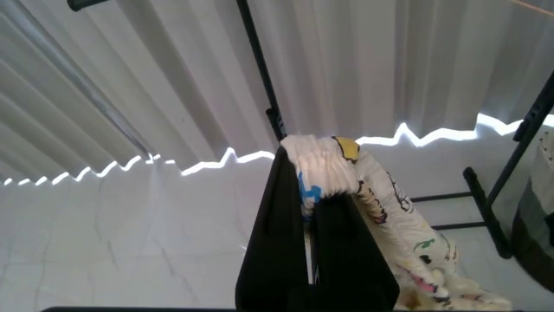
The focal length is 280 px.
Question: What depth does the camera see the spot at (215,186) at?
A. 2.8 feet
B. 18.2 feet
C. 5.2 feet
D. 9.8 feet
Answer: C. 5.2 feet

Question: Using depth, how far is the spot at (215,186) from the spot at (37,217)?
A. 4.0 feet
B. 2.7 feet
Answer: A. 4.0 feet

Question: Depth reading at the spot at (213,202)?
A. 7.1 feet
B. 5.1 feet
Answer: B. 5.1 feet

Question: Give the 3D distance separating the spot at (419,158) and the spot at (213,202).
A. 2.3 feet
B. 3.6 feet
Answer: B. 3.6 feet

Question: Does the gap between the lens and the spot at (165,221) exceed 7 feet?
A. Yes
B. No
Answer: B. No

